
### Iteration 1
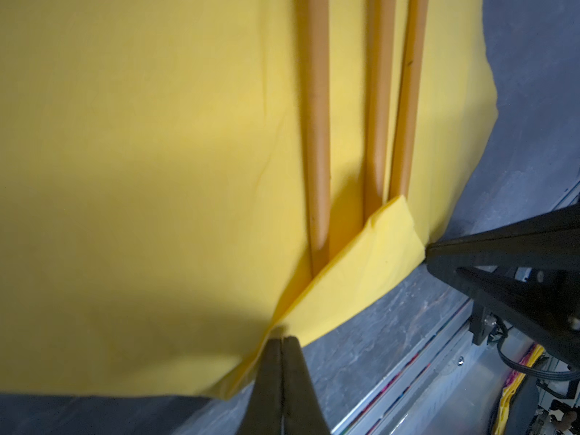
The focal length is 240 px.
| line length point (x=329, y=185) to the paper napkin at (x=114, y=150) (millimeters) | 65 |

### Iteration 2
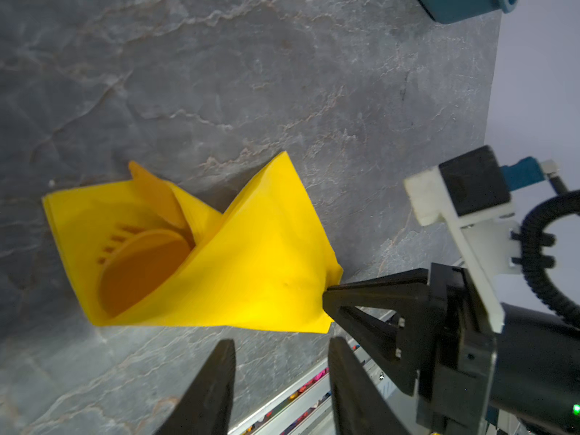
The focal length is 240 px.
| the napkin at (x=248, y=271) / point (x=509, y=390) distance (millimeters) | 149 |
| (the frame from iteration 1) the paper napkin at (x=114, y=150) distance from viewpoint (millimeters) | 53 |
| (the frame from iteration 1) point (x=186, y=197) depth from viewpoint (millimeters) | 64 |
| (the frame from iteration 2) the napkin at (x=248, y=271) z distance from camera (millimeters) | 145 |
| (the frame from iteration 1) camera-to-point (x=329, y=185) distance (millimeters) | 89 |
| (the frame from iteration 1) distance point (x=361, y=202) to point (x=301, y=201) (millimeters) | 33 |
